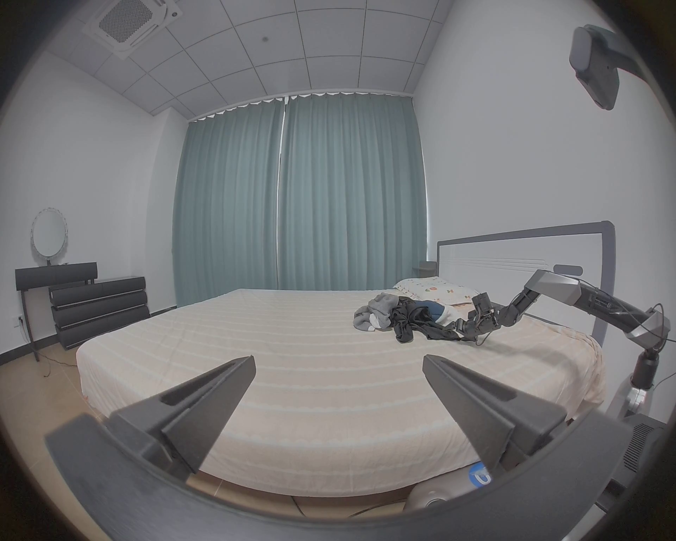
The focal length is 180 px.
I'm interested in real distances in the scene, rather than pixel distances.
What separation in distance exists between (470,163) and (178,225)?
332.3cm

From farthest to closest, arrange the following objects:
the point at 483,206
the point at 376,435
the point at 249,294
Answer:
the point at 249,294, the point at 483,206, the point at 376,435

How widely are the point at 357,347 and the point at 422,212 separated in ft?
6.052

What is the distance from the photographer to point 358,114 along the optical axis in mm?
1827

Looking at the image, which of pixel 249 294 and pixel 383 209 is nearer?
pixel 249 294

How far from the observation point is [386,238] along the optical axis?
1.956 m

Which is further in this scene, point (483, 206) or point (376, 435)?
point (483, 206)

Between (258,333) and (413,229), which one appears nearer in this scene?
(258,333)

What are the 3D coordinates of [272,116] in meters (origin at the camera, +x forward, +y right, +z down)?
(1.848, -0.829, -1.982)

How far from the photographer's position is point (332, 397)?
362 millimetres

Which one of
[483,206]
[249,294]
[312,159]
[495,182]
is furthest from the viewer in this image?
[312,159]

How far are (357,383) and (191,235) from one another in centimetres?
263.7

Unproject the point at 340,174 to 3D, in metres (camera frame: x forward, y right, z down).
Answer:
(1.901, 0.039, -1.074)

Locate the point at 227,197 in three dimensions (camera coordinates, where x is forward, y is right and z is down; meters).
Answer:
(1.941, -1.345, -0.896)

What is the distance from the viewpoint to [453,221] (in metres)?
1.385

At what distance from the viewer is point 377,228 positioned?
1.944 metres

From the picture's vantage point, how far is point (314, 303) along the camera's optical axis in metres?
1.207

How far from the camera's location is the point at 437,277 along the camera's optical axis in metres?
1.572

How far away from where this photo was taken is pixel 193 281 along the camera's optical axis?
203.8 centimetres

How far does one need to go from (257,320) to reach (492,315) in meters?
0.967

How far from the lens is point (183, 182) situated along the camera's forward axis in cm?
193.4

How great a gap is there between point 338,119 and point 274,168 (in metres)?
0.996

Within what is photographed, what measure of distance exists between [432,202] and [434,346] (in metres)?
1.693
